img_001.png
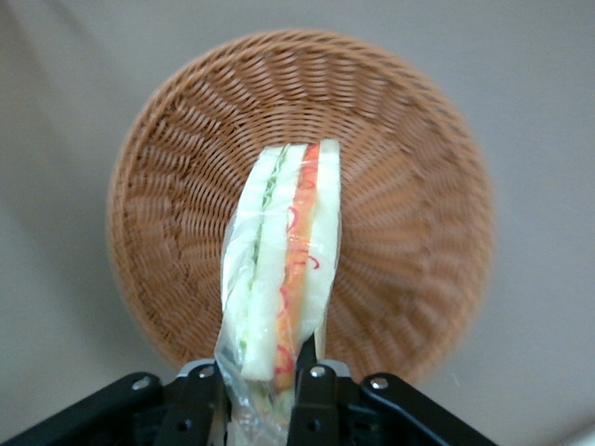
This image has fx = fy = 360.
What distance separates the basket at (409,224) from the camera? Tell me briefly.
The basket at (409,224) is at a depth of 0.295 m.

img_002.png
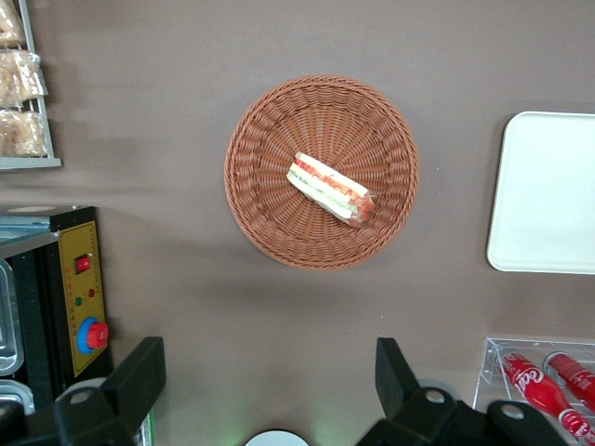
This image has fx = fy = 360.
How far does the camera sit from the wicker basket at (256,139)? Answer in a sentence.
The estimated depth of the wicker basket at (256,139) from the camera is 0.563 m.

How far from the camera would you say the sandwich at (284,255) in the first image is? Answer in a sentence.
The range from the camera to the sandwich at (284,255) in the first image is 0.142 m.

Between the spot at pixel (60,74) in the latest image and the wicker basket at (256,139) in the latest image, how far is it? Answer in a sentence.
The estimated distance from the spot at pixel (60,74) in the latest image to the wicker basket at (256,139) in the latest image is 0.326 m.

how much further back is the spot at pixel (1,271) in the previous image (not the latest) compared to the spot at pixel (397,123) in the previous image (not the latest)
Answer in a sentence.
Compared with the spot at pixel (397,123) in the previous image (not the latest), the spot at pixel (1,271) in the previous image (not the latest) is farther from the lens by 0.103 m.

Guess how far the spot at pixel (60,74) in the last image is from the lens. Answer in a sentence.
The estimated depth of the spot at pixel (60,74) in the last image from the camera is 0.564 m.

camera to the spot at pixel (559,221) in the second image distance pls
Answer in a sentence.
The distance between the lens and the spot at pixel (559,221) in the second image is 0.608 m.

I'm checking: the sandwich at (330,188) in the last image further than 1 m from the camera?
nope

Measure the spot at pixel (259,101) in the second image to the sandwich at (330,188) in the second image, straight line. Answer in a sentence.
As the crow flies, the spot at pixel (259,101) in the second image to the sandwich at (330,188) in the second image is 0.164 m.

